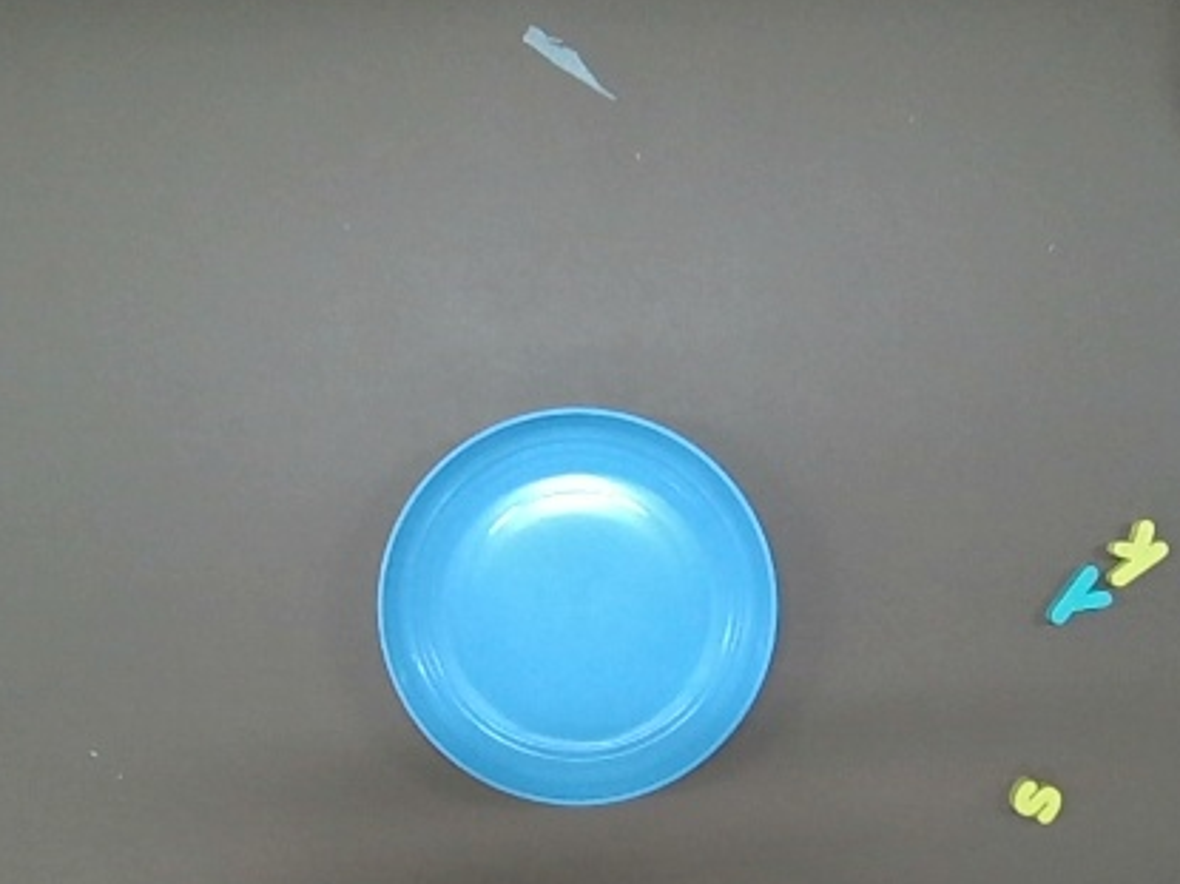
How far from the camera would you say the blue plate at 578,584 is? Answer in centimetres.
approx. 56.4 cm
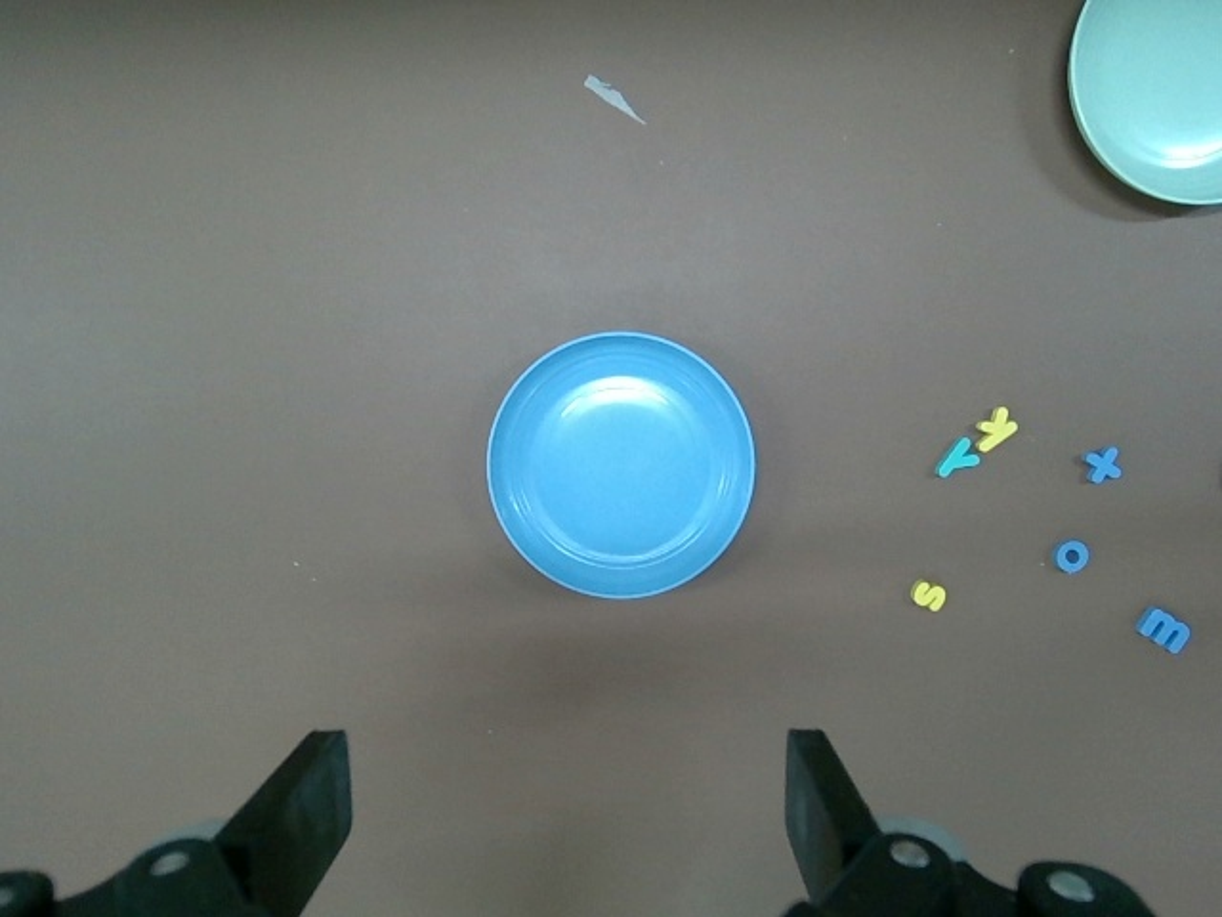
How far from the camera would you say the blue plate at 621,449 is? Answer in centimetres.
approx. 56.4 cm
